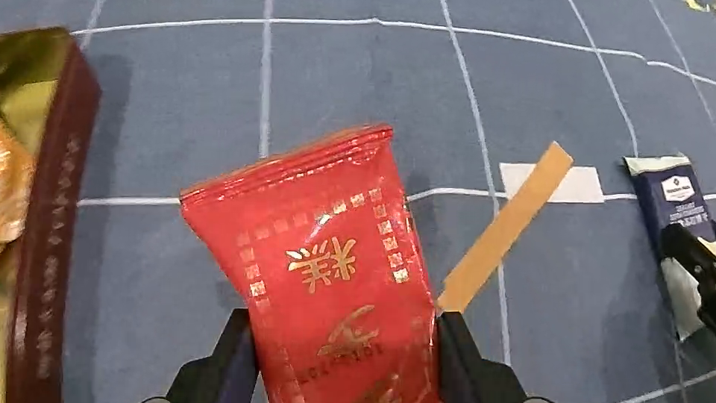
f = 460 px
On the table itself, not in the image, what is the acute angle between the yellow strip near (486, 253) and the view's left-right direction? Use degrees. 47
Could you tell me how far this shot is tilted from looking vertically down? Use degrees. 24
